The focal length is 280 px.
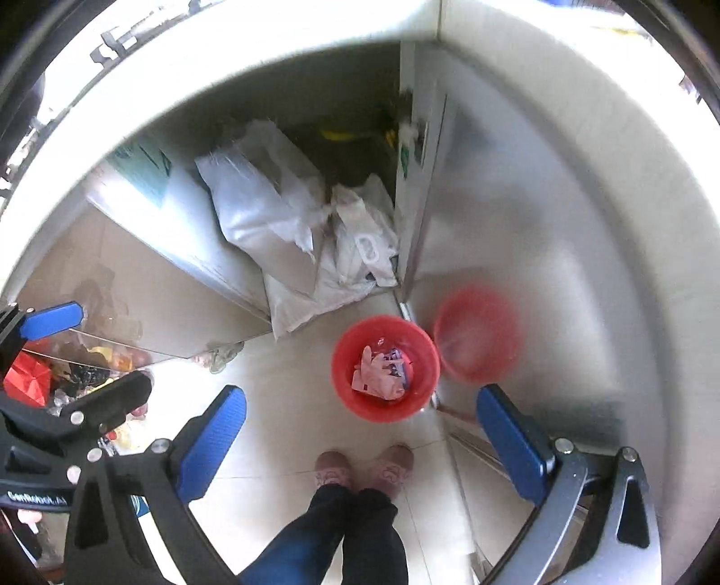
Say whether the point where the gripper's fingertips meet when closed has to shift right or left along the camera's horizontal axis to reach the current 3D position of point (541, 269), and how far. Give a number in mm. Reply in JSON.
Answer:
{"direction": "right", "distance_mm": 116}

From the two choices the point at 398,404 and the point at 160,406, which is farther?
the point at 160,406

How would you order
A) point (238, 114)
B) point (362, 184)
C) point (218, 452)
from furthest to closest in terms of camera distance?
point (362, 184)
point (238, 114)
point (218, 452)

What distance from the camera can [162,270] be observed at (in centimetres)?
33.4

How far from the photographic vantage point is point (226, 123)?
0.337 m

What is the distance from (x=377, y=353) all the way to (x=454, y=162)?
0.575 m

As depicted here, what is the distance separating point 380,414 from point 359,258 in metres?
0.356

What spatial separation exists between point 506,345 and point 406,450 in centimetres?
58.7

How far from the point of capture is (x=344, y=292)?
70.4cm

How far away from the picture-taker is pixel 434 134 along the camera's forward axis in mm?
215

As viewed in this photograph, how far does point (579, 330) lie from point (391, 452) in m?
0.705

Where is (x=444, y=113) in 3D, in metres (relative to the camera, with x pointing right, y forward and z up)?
(0.068, 0.178, 0.159)

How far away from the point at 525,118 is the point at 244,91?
40.5cm

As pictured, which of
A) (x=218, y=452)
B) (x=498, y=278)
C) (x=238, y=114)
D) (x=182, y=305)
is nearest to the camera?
(x=218, y=452)

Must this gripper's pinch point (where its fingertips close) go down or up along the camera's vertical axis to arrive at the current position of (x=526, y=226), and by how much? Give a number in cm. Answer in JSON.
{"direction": "up", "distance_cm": 8.9}

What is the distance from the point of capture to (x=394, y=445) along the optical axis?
2.367 feet

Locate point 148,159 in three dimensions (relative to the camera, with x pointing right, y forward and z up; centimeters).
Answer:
(-30.1, 25.5, 20.9)

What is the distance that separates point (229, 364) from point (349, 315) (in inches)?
17.19

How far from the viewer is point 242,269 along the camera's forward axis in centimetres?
57.1

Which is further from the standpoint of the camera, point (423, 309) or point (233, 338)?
point (233, 338)

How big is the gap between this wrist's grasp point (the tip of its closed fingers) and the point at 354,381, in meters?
0.599

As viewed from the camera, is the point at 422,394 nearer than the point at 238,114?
No

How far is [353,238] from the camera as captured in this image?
58.4cm

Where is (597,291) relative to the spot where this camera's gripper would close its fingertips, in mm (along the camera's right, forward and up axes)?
(117, -29, 44)

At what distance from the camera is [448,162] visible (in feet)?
0.727

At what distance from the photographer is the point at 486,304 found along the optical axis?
269 millimetres

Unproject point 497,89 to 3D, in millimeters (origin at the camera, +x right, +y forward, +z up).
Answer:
(75, 102, 120)
